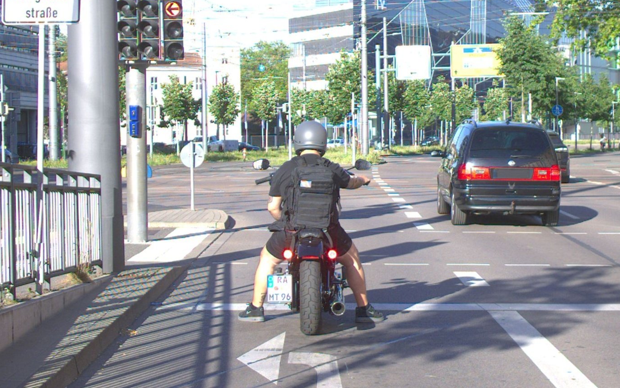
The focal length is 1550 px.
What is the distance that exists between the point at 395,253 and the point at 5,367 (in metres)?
10.3

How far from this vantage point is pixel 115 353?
35.0ft

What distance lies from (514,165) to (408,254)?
603cm

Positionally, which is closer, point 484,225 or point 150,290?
point 150,290

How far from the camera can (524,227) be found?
2434 centimetres

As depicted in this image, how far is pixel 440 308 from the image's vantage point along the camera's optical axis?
13.3m

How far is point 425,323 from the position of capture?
486 inches

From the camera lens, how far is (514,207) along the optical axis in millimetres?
24194

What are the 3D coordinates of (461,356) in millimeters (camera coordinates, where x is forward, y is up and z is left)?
(10648, -1108, -1036)

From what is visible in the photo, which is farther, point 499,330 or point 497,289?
point 497,289

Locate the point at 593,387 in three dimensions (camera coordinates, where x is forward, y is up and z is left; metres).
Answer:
(9.31, -1.15, -1.71)

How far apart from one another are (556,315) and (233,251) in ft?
22.5

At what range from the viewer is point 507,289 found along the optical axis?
14935 millimetres

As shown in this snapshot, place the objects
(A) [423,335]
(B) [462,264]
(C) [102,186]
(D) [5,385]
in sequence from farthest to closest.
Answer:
(B) [462,264]
(C) [102,186]
(A) [423,335]
(D) [5,385]

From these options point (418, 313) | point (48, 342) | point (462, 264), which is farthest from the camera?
point (462, 264)

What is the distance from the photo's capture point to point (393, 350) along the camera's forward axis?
1080 cm

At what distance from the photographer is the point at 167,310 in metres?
13.0

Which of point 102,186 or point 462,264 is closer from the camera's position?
point 102,186

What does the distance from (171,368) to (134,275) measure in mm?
5114

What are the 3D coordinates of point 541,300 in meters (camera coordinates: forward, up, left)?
(14.06, -0.96, -2.10)

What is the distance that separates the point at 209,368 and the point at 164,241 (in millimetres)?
10524

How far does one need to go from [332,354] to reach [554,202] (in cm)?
1400

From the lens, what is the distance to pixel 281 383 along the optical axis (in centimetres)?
941
